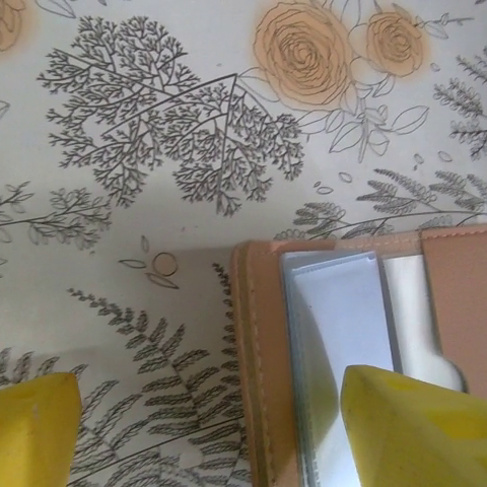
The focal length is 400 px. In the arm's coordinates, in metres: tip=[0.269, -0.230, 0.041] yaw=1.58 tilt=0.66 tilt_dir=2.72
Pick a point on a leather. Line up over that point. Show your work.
Leather: at (259, 304)
Spot straight below the gripper: (183, 370)
Offset right in the image ≈ 0.015 m
Offset up in the image ≈ 0.020 m
Image right, in the arm's axes = (cos(yaw), sin(yaw)) = (cos(1.58), sin(1.58)) = (-0.009, 1.000)
Image up, in the arm's axes = (-sin(yaw), cos(yaw)) = (-1.000, -0.009)
Move = offset right · image right + offset up · image up = 0.015 · (-0.009, 1.000) + 0.020 · (-1.000, -0.009) = (-0.020, 0.015) m
New position = tip + move = (0.269, -0.230) + (-0.020, 0.015) = (0.249, -0.215) m
Length of the move = √((-0.020)² + 0.015²) = 0.025 m
Lined up before the move (within 0.02 m)? 0.025 ≥ 0.02, so no
